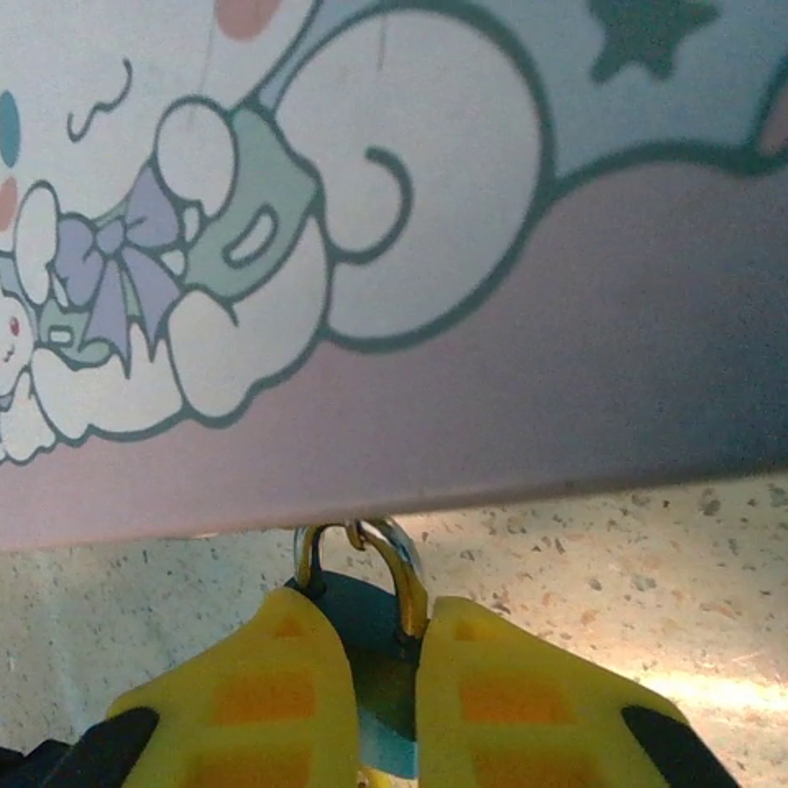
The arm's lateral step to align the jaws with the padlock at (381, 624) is 0.1 cm left.
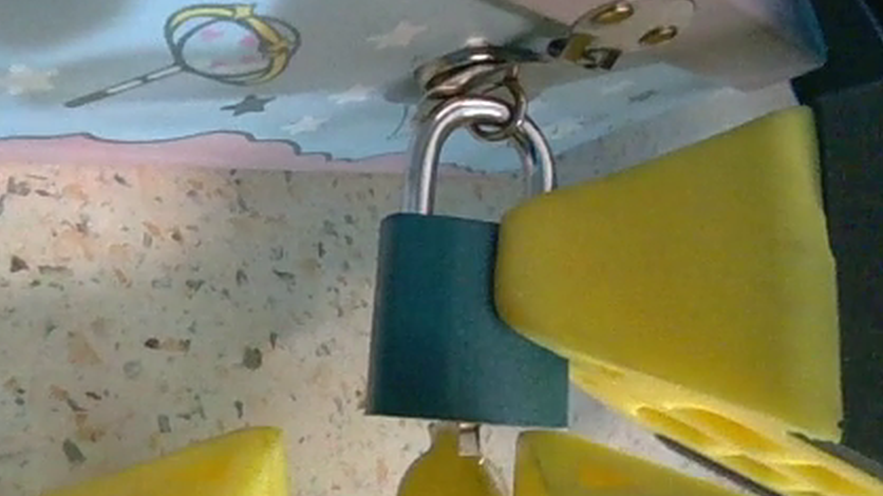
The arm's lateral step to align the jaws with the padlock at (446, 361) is 0.6 cm right.
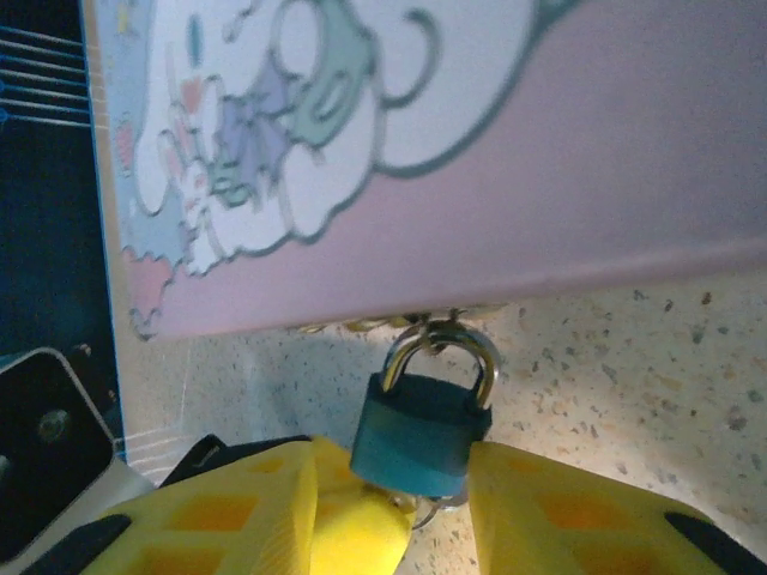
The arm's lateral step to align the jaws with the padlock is 0.6 cm right.
